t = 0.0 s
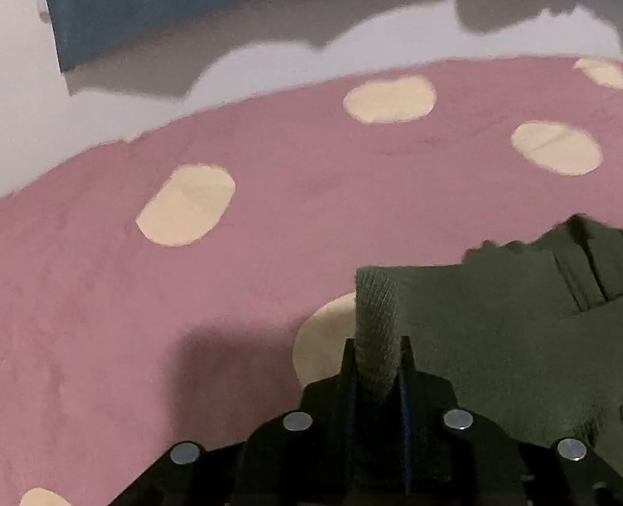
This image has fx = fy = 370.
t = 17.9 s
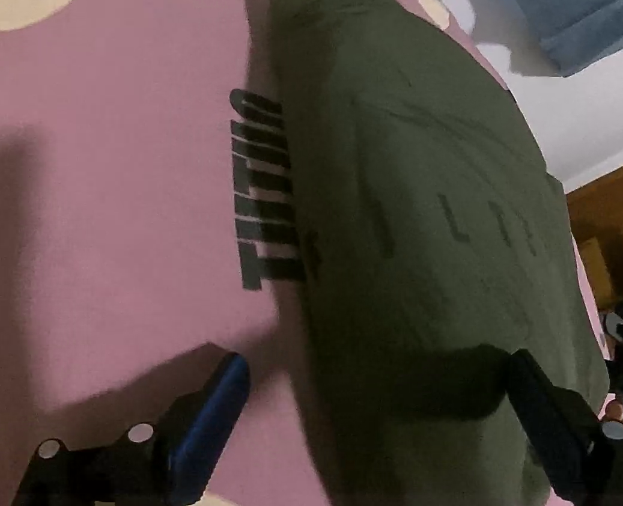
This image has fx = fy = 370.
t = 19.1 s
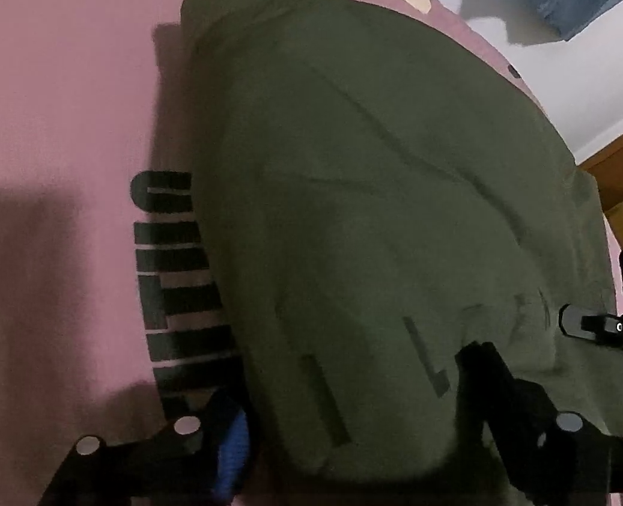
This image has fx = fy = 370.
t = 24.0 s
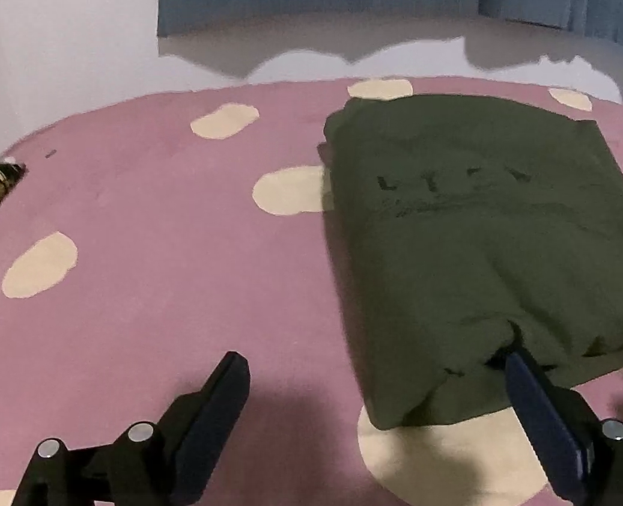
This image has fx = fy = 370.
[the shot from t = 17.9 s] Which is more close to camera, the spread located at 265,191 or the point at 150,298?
point at 150,298
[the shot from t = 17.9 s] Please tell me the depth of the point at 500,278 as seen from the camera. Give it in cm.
12.5
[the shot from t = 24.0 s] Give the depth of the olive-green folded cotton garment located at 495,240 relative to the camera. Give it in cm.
16.6
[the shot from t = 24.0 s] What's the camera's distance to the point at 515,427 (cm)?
14.9
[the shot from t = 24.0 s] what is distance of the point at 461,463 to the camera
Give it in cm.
14.2
